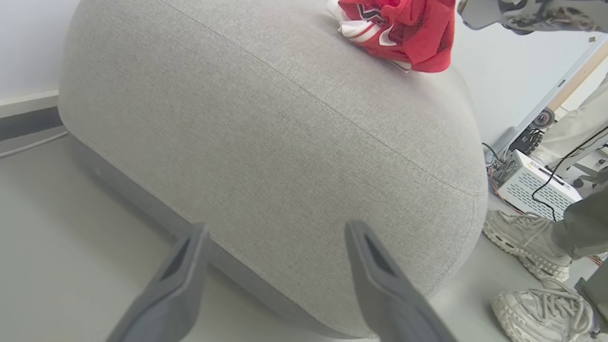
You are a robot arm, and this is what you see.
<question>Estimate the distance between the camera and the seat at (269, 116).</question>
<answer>That's 0.351m.</answer>
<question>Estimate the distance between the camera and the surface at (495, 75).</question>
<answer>That's 1.486m.</answer>
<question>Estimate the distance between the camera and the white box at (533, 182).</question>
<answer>That's 1.320m.</answer>
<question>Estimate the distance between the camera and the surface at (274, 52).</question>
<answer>That's 0.372m.</answer>
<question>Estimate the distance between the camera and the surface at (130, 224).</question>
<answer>That's 0.533m.</answer>
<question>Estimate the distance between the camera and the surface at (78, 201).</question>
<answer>That's 0.519m.</answer>
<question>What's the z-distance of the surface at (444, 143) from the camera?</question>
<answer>It's roughly 0.366m from the lens.</answer>
